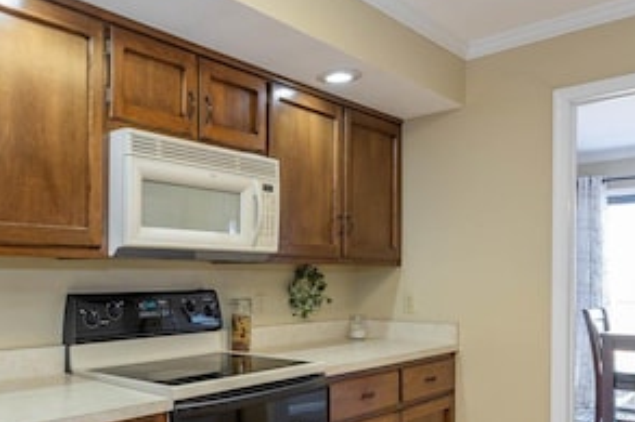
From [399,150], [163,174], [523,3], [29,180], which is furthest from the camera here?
[399,150]

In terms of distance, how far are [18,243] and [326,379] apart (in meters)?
1.24

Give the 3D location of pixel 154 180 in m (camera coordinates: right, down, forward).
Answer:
(-0.55, -0.10, 2.05)

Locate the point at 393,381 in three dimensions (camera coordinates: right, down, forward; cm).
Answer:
(32, 77, 281)

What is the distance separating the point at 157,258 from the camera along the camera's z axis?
2185 millimetres

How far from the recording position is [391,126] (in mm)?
3584

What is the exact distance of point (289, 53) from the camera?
249cm

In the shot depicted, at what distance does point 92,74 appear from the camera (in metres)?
1.96

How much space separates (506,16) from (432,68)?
14.5 inches

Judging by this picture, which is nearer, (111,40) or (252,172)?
(111,40)

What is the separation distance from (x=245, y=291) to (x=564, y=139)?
63.9 inches

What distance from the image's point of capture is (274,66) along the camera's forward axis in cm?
263

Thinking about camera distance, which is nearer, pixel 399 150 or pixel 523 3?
pixel 523 3

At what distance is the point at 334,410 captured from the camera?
2435 mm

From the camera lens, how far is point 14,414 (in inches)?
56.5

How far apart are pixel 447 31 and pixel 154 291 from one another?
1860 millimetres

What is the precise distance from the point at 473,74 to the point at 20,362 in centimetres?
261

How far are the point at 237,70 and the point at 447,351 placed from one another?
175 cm

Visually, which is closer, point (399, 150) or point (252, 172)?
point (252, 172)

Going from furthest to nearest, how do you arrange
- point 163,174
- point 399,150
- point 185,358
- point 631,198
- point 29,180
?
point 631,198 > point 399,150 > point 185,358 > point 163,174 > point 29,180

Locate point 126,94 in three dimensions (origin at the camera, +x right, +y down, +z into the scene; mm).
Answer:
(-641, -384, 2071)

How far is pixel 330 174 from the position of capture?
9.98 ft

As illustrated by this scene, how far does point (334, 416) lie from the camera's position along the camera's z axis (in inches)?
95.7
